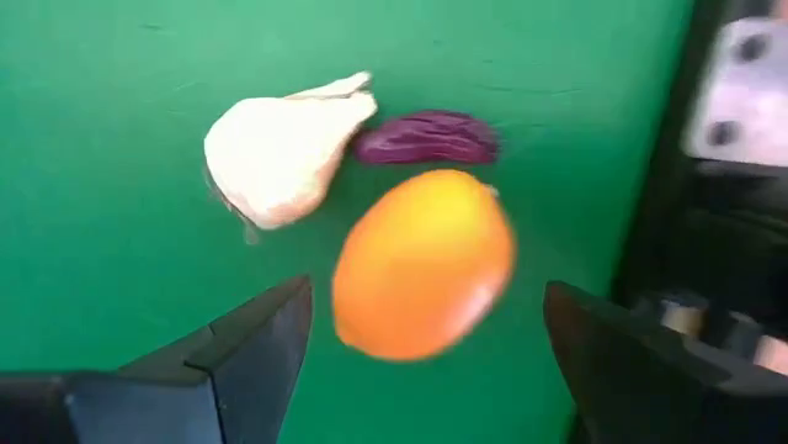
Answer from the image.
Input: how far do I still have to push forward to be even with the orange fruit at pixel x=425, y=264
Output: 1.5 cm
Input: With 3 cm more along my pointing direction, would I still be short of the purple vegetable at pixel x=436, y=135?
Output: yes
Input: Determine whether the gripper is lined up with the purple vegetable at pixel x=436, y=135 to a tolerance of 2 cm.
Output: no
